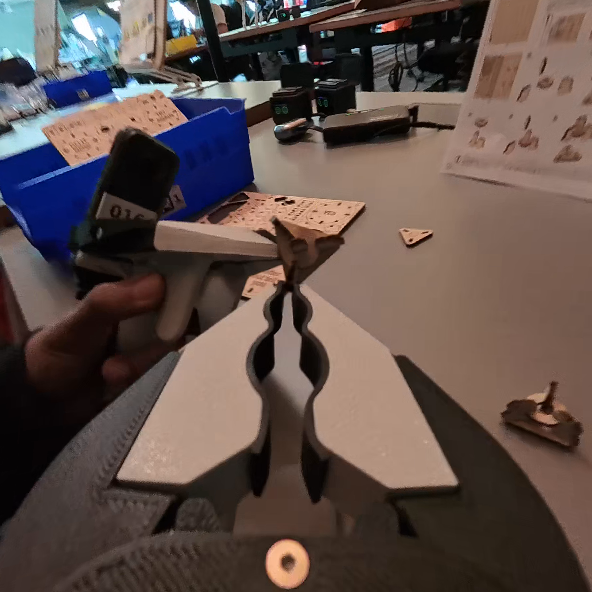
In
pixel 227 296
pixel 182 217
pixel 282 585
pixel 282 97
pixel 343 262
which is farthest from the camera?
pixel 282 97

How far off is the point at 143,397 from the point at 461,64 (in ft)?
6.716

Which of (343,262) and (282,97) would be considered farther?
(282,97)

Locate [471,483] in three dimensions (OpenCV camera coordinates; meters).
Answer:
(0.032, 0.034, 0.063)

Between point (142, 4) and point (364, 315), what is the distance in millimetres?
1240

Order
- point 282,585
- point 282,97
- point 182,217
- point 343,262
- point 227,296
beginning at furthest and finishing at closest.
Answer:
1. point 282,97
2. point 182,217
3. point 343,262
4. point 227,296
5. point 282,585

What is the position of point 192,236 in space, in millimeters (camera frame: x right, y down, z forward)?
(-48, -27, 167)

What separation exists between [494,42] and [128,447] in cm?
47.7

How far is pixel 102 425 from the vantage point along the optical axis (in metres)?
0.072

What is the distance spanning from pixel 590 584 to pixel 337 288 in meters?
0.218

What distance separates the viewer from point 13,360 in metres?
0.209

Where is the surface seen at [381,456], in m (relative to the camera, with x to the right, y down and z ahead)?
(0.016, 0.031, 0.067)

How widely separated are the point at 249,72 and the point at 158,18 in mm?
2936

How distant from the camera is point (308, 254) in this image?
14.9 cm

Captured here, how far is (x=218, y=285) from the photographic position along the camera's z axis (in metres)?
0.202

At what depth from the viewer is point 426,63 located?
2076 millimetres

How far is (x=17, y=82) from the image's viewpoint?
2018mm

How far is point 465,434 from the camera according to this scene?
0.073 meters

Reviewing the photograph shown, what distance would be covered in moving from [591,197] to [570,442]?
0.862 feet

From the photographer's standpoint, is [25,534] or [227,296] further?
[227,296]

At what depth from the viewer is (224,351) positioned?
94mm

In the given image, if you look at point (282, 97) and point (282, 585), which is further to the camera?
point (282, 97)

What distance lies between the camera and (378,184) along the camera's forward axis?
17.39 inches
